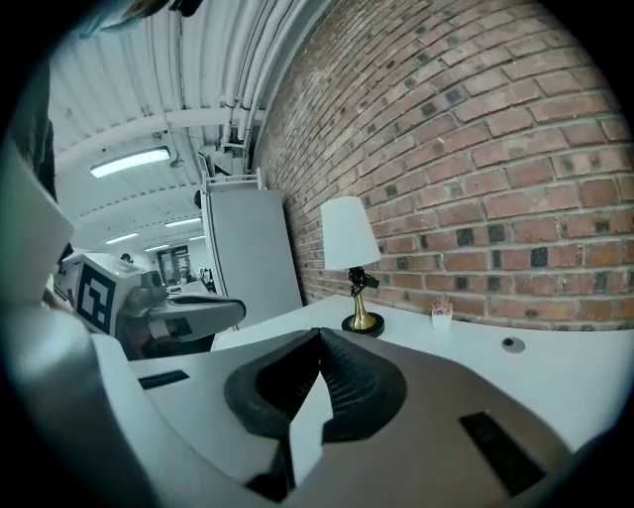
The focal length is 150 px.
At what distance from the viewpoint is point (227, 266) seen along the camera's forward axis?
33.55 inches

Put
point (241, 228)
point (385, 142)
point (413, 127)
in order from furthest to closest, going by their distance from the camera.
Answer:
point (241, 228)
point (385, 142)
point (413, 127)

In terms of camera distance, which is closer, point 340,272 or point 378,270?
point 378,270

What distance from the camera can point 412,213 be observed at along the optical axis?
39.1 cm

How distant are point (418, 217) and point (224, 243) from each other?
1004mm

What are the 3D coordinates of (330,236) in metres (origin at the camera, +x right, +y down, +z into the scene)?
(0.026, -0.045, 0.378)

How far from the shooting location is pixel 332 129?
22.40 inches

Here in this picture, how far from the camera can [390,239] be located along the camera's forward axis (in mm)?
472

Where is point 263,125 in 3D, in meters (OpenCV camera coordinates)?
(-0.687, -1.550, 1.411)

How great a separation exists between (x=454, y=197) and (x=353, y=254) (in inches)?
11.67

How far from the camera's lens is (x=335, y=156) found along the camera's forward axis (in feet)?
1.967

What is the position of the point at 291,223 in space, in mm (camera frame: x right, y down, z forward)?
(-221, -238, 1141)

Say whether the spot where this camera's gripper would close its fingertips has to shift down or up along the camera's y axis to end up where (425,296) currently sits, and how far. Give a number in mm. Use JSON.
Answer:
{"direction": "down", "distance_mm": 75}

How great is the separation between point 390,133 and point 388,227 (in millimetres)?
308

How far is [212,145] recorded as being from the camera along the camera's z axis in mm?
1801

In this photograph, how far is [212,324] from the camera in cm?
12.6

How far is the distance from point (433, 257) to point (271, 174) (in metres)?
1.511

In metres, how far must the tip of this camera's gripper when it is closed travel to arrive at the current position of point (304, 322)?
0.486

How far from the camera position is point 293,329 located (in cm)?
50.1

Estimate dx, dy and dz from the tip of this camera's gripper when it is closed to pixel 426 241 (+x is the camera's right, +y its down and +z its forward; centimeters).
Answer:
(30.7, -8.9, 26.5)

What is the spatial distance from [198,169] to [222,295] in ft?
9.651

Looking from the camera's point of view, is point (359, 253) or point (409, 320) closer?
point (359, 253)

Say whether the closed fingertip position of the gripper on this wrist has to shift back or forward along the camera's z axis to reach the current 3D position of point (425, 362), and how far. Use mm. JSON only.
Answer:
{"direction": "back", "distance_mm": 54}

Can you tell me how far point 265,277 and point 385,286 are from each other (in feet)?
2.485

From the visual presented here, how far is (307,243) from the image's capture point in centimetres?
97.9

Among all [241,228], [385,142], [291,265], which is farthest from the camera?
[291,265]

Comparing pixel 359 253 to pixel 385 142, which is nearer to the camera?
pixel 359 253
